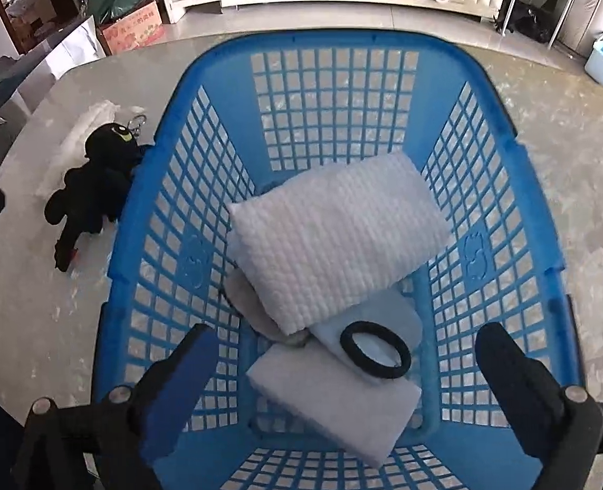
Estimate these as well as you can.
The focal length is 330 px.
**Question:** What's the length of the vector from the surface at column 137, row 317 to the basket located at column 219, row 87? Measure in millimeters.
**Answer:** roughly 155 mm

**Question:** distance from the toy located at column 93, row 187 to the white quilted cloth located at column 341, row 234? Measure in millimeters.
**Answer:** roughly 262 mm

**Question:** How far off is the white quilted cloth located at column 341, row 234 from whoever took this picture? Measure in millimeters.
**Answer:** roughly 191 mm

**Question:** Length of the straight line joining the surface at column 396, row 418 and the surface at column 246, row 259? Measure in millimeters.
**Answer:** roughly 137 mm

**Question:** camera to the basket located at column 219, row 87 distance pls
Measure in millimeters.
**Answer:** roughly 199 mm

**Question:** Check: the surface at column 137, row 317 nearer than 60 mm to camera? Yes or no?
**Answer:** no

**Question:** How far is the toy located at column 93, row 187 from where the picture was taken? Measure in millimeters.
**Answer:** roughly 280 mm

